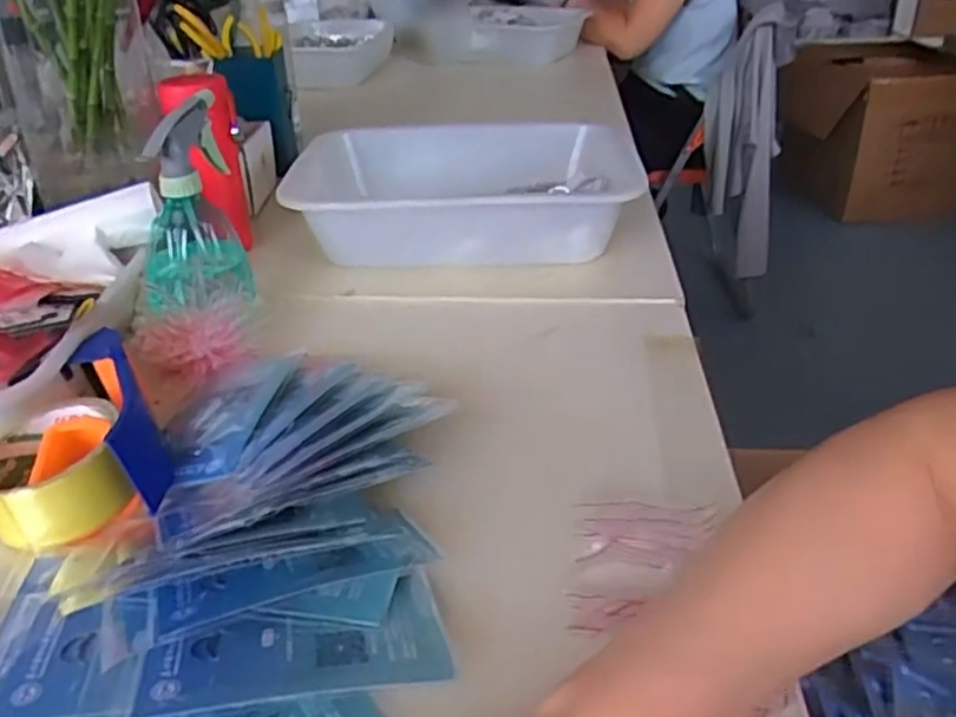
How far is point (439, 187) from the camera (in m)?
0.753
